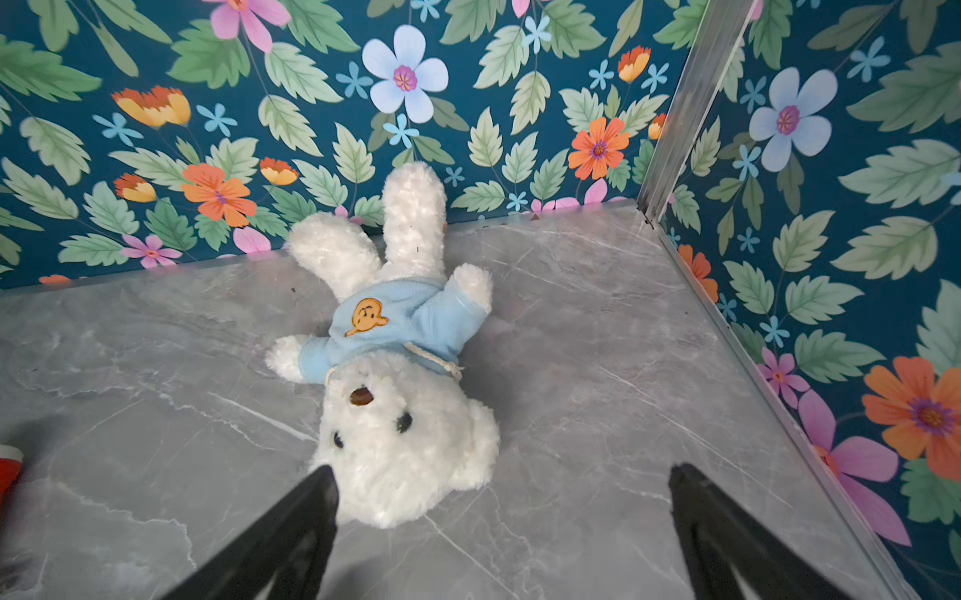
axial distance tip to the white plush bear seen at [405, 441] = 0.103m
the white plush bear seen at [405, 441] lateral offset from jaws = 0.064m to the left
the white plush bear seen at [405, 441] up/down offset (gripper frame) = 0.103m down
